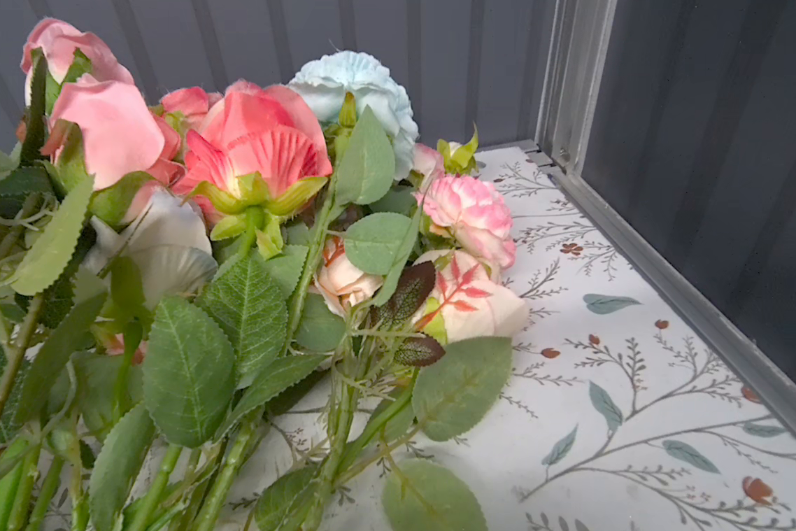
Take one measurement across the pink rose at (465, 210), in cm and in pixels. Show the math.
Physical span ≈ 5.1 cm
Opposite edges: (429, 187), (513, 240)
Span in pixels = √((513 − 429)² + (240 − 187)²) = 99 px
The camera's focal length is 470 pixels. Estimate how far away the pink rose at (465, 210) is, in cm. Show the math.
Depth = focal length × physical span ÷ span in pixels = 470 × 5.1 ÷ 99 = 24.2 cm
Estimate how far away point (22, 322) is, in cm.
17.8
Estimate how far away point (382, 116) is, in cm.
24.5
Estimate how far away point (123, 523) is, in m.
0.170
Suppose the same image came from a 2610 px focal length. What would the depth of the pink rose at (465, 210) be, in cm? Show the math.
Depth = focal length × physical span ÷ span in pixels = 2610 × 5.1 ÷ 99 = 134.5 cm
